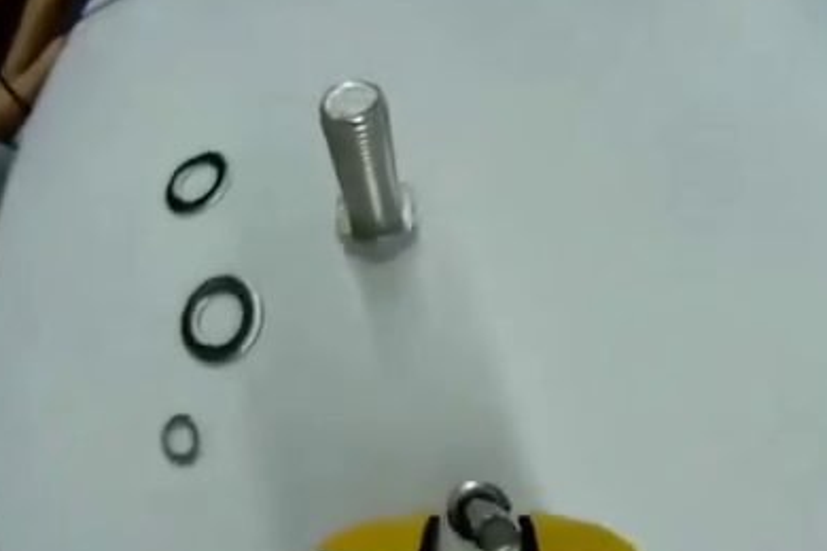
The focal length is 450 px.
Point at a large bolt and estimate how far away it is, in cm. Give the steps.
Location: (365, 170)
Edges: (335, 169), (396, 158)
Size in pixels = √((396 − 335)² + (169 − 158)²) = 62 px
Actual size ≈ 1.9 cm
Depth = focal length × actual size / size in pixels = 450 × 1.9 / 62 = 13.8 cm
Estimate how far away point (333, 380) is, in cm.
15.0
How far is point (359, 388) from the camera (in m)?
0.149
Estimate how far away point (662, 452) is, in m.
0.145
